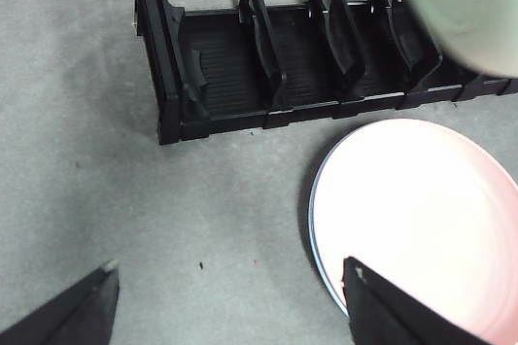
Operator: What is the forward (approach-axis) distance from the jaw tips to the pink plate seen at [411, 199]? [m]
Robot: The pink plate seen at [411, 199] is 0.252 m ahead.
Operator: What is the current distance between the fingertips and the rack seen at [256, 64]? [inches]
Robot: Close to 11.9 in.
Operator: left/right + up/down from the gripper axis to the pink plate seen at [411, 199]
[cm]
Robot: In the end effector's frame, pointing the fingers straight at the pink plate seen at [411, 199] calls for a shift of 15.8 cm right and 9.4 cm down.
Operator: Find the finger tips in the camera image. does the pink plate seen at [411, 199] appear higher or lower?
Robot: In the camera image, the pink plate seen at [411, 199] appears higher than the finger tips.
